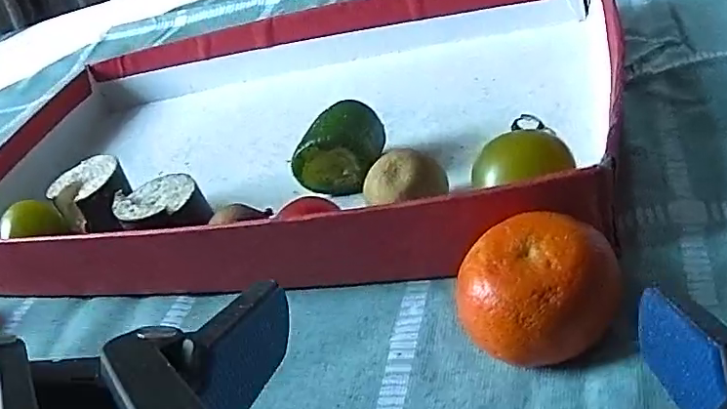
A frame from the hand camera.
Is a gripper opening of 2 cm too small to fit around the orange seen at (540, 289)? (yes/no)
yes
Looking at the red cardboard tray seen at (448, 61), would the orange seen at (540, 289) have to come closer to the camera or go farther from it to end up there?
farther
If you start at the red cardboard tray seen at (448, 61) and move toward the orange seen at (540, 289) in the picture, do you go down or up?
down
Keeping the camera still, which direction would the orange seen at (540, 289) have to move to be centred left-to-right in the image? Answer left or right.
left
